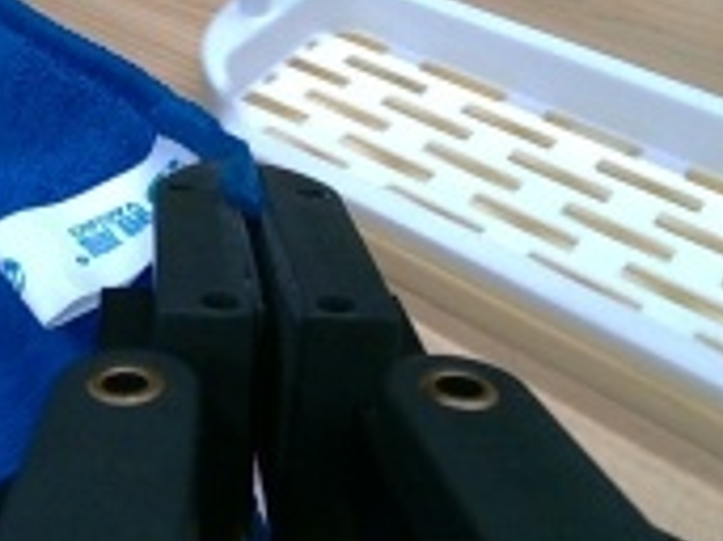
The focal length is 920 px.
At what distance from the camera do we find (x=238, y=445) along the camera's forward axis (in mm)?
82

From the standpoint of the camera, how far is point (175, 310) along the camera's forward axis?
79 mm

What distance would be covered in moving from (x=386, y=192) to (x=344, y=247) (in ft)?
0.330

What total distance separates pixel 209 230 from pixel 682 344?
107 millimetres

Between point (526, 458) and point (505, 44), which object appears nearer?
point (526, 458)

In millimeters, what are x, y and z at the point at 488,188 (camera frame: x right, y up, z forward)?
(25, 17, 201)

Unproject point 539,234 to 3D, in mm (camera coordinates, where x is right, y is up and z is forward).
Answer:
(34, 7, 193)

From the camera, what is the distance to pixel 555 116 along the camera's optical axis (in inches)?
8.67

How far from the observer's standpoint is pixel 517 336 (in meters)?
0.187

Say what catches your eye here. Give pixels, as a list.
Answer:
- white label [82, 234]

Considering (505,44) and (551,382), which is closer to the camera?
(551,382)

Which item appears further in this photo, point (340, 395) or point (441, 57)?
point (441, 57)

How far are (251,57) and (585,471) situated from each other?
0.536 ft

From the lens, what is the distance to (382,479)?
0.074 metres

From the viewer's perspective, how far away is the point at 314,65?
0.736 feet

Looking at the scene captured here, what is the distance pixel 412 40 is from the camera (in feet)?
0.755

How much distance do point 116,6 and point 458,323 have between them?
13.9cm

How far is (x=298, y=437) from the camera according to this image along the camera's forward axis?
0.081m
